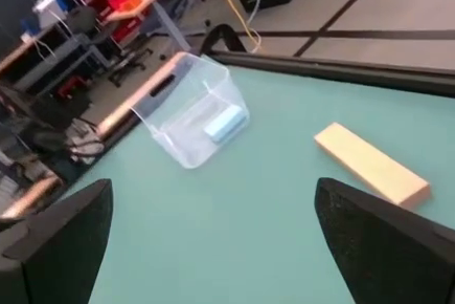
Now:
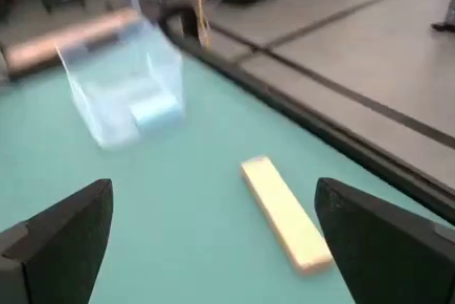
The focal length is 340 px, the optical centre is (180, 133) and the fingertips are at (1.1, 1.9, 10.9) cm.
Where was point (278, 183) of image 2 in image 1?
[353, 140]
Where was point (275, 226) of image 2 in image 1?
[360, 176]
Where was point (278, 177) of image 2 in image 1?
[352, 135]
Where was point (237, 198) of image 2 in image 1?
[319, 165]
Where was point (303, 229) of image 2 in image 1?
[387, 168]
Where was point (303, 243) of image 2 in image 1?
[390, 181]
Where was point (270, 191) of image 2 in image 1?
[346, 149]
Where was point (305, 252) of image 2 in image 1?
[395, 188]
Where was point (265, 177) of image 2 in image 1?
[338, 140]
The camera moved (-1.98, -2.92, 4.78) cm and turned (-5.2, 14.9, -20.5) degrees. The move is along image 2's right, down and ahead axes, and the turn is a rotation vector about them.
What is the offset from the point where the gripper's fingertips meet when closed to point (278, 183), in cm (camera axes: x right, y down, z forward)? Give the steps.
Same point in image 1: (353, 140)
Lens distortion: small
Corrected for the turn = (353, 140) rotated by (5.2, -14.9, 20.5) degrees = (247, 150)
Disparity in y = 150 - 183 = -33 px
Pixels from centre = 150 - 133 = 17 px
Depth = (focal length × move down - pixels from centre × move ahead) / disparity = (340 × (-2.92) - 17 × 4.78) / (-33) = (-992.8 - 81.26) / (-33) = -1074.06 / (-33) = 32.5 cm
Right of the camera = (x - centre x) × depth / focal length = (278 - 180) × 32.5 / 340 = 9.4 cm
Down from the camera = (y - centre y) × depth / focal length = (183 - 133) × 32.5 / 340 = 4.8 cm
From the fingertips = (right, down, depth) - fingertips = (9.4, 4.8, 32.5) - (1.1, 1.9, 10.9) = (8.3, 2.9, 21.6) cm
Between the fingers? no
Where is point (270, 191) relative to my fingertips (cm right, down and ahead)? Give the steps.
Same point in image 1: (346, 149)
Lens distortion: small
Corrected for the turn = (346, 149) rotated by (5.2, -14.9, 20.5) degrees = (239, 156)
Disparity in y = 156 - 191 = -35 px
Pixels from centre = 156 - 133 = 23 px
Depth = (focal length × move down - pixels from centre × move ahead) / disparity = (340 × (-2.92) - 23 × 4.78) / (-35) = (-992.8 - 109.94) / (-35) = -1102.74 / (-35) = 31.5 cm
Right of the camera = (x - centre x) × depth / focal length = (270 - 180) × 31.5 / 340 = 8.3 cm
Down from the camera = (y - centre y) × depth / focal length = (191 - 133) × 31.5 / 340 = 5.4 cm
From the fingertips = (right, down, depth) - fingertips = (8.3, 5.4, 31.5) - (1.1, 1.9, 10.9) = (7.2, 3.5, 20.6) cm
Between the fingers? no
